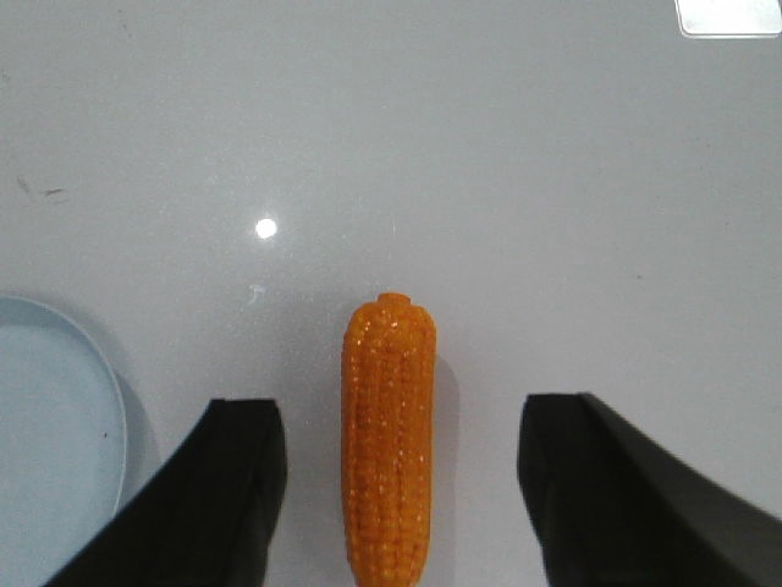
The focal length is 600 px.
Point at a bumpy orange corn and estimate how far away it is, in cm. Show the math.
Position in the image: (392, 335)
Edge pixels: (342, 440), (431, 440)
Span in pixels = 431 - 342 = 89 px
Physical span ~ 4.0 cm
Distance = focal length * physical span / span in pixels = 600 * 4.0 / 89 = 27.0 cm
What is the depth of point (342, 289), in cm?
33.5
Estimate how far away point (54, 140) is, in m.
0.38
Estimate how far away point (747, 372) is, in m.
0.31
